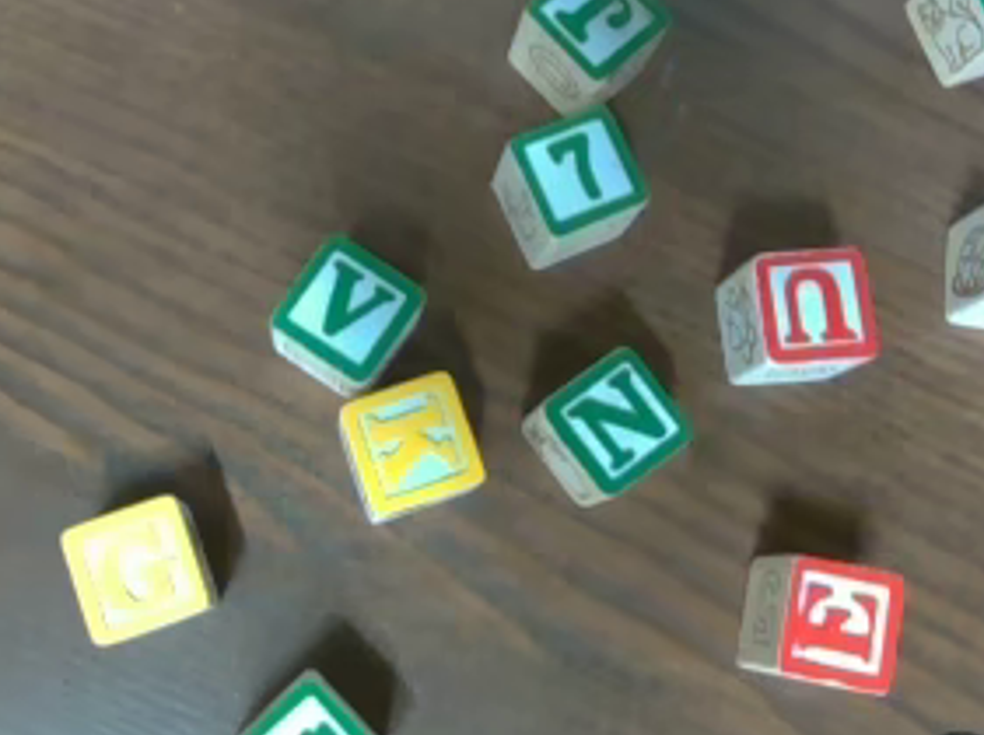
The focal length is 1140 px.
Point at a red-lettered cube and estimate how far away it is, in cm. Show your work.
Pixel: (821, 624)
Edges: (812, 681), (832, 560)
Apparent size = sqrt((832 - 812)^2 + (681 - 560)^2) = 123 px
Physical size: about 3.0 cm
Distance = focal length * physical size / apparent size = 1140 * 3.0 / 123 = 27.8 cm
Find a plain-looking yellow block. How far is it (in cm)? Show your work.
Pixel: (127, 551)
Edges: (75, 590), (198, 549)
Apparent size = sqrt((198 - 75)^2 + (590 - 549)^2) = 130 px
Physical size: about 3.2 cm
Distance = focal length * physical size / apparent size = 1140 * 3.2 / 130 = 28.1 cm
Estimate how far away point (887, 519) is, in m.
0.318
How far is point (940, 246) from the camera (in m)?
0.333
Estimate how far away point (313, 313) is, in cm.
29.3
